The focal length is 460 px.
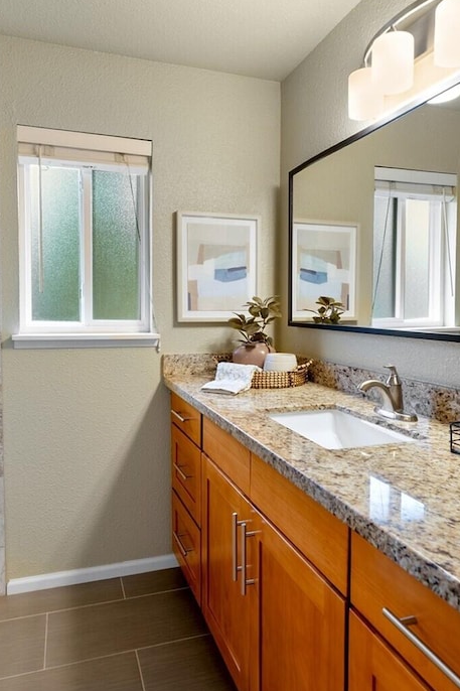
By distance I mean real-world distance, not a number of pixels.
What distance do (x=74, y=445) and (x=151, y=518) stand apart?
52 cm

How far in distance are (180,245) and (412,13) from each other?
4.18 feet

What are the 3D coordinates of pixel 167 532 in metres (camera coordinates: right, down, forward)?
(-0.30, 0.89, 2.33)

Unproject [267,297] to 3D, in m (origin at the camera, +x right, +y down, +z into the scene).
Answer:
(0.19, -0.26, 2.36)

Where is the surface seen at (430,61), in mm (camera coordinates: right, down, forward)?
(606, -857, 1300)

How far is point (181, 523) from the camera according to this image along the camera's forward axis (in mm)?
2105

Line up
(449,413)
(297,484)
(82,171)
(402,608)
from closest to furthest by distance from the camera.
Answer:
(402,608) < (297,484) < (449,413) < (82,171)

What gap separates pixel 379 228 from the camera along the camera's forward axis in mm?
1594

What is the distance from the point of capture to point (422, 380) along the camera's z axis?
1.47 meters

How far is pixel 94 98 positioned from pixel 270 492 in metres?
1.82

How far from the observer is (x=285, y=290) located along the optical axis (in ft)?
7.65

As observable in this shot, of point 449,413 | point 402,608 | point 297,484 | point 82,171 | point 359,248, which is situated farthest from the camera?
point 82,171

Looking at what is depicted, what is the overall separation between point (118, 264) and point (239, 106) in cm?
100

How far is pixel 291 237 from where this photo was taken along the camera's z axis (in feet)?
7.10

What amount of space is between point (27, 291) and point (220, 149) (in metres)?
1.15

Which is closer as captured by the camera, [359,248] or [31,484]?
[359,248]

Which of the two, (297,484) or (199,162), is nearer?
(297,484)

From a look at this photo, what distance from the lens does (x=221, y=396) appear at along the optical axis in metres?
1.79

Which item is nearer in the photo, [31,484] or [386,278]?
[386,278]

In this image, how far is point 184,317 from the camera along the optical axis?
2182mm

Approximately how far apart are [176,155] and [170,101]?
10.2 inches

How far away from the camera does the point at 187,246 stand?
7.05ft

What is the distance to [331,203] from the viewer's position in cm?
187
